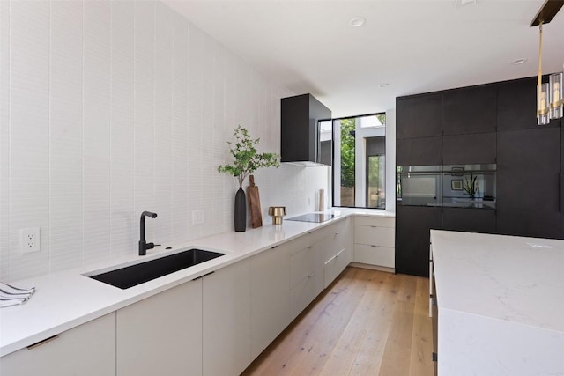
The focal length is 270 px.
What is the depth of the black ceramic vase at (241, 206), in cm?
234.8
